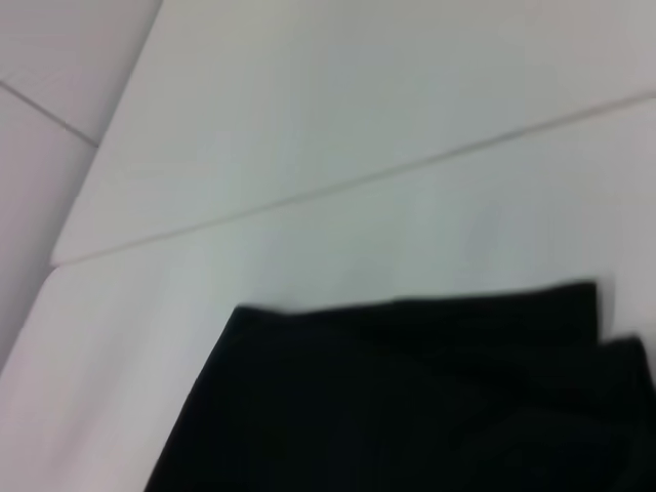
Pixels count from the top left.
[request] From where this photo was taken, how far away is the shirt at pixel (411, 400) in cm?
[reply] 30.7 centimetres
[request] Depth-wise, which is further back, the point at (394, 475) or the point at (51, 227)?
[reply] The point at (51, 227)
[request] Tell me which of the point at (268, 197) and the point at (48, 269) sits nearer to the lens.
[reply] The point at (268, 197)
[request] Which is further off, the point at (308, 432) or the point at (366, 250)?
[reply] The point at (366, 250)
[request] Estimate the distance from the camera to the point at (32, 51). Answer in cm.
[reply] 78.4 centimetres
